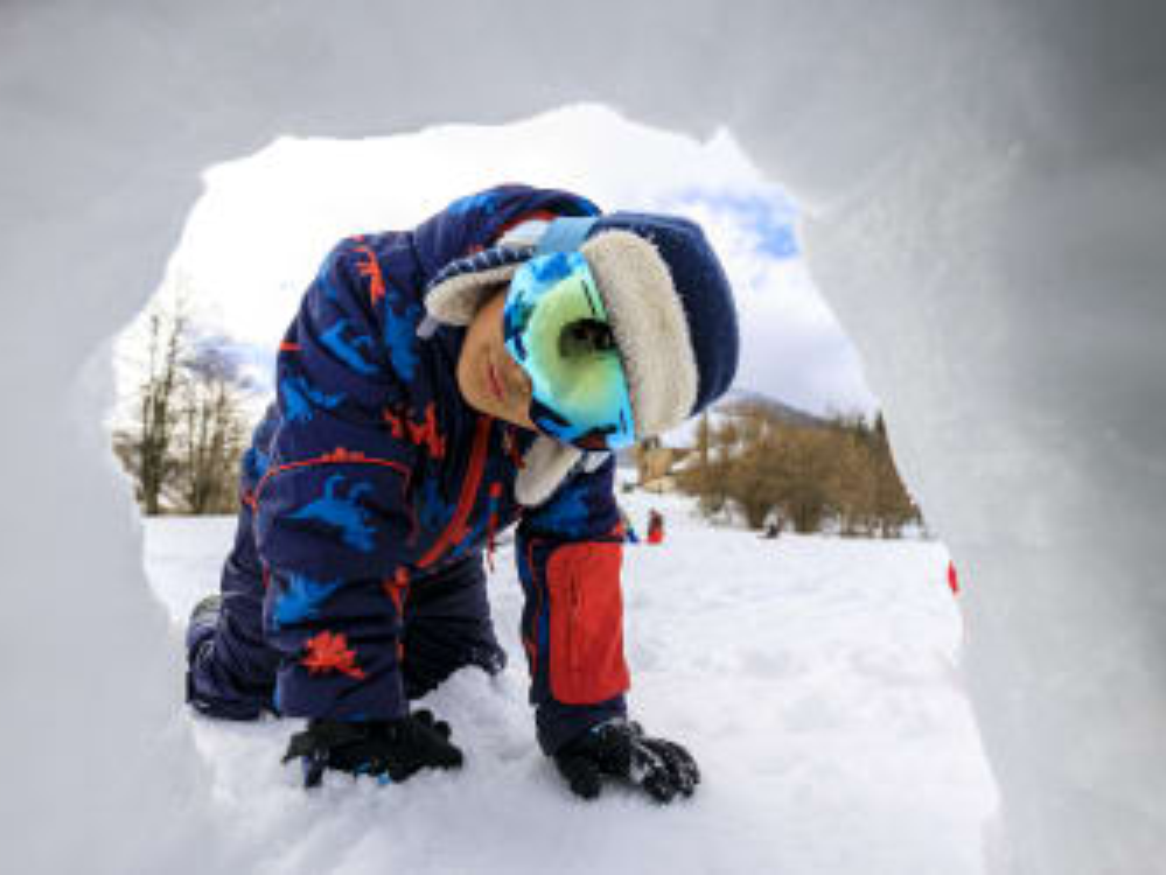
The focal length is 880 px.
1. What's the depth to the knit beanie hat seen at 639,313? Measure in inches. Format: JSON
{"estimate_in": 27.1}
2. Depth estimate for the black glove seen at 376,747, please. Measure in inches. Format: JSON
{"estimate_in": 34.6}
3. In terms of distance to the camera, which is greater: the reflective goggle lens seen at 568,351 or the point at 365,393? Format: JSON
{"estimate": "point at 365,393"}
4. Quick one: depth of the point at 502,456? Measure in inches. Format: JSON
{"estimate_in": 40.0}
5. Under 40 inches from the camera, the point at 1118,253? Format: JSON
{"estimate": true}
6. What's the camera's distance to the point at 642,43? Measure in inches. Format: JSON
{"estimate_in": 27.9}
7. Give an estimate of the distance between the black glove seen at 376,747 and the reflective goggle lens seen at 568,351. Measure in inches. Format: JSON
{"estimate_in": 18.2}
